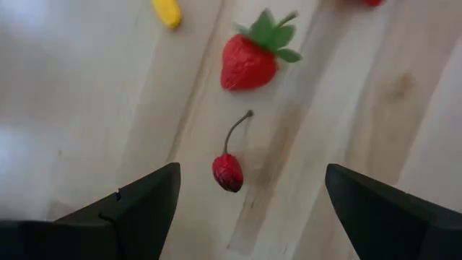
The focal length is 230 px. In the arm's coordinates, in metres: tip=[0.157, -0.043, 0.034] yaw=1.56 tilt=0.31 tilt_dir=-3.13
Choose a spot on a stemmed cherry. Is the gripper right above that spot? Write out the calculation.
Stemmed cherry: at (228, 171)
Where the gripper would land: (249, 159)
Gap right in the picture ≈ -0.013 m
Gap up in the picture ≈ -0.004 m
Picture right, in the arm's axes = (cos(yaw), sin(yaw)) = (cos(1.56), sin(1.56)) = (0.011, 1.000)
Picture up, in the arm's axes = (-sin(yaw), cos(yaw)) = (-1.000, 0.011)
Move = gap right × picture right + gap up × picture up = -0.013 × (0.011, 1.000) + (-0.004) × (-1.000, 0.011) = (0.004, -0.013) m
Target = tip + move = (0.157, -0.043) + (0.004, -0.013) = (0.161, -0.056) m
Length of the move = √(0.004² + (-0.013)²) = 0.014 m
Lined up (within 0.02 m)? 0.014 < 0.02, so yes
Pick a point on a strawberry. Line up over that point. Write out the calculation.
Strawberry: at (249, 61)
Where the gripper would land: (249, 159)
Gap right in the picture ≈ -0.002 m
Gap up in the picture ≈ 0.055 m
Picture right, in the arm's axes = (cos(yaw), sin(yaw)) = (cos(1.56), sin(1.56)) = (0.011, 1.000)
Picture up, in the arm's axes = (-sin(yaw), cos(yaw)) = (-1.000, 0.011)
Move = gap right × picture right + gap up × picture up = -0.002 × (0.011, 1.000) + 0.055 × (-1.000, 0.011) = (-0.055, -0.001) m
Target = tip + move = (0.157, -0.043) + (-0.055, -0.001) = (0.102, -0.044) m
Length of the move = √((-0.055)² + (-0.001)²) = 0.055 m
Lined up before the move (within 0.02 m)? 0.055 ≥ 0.02, so no
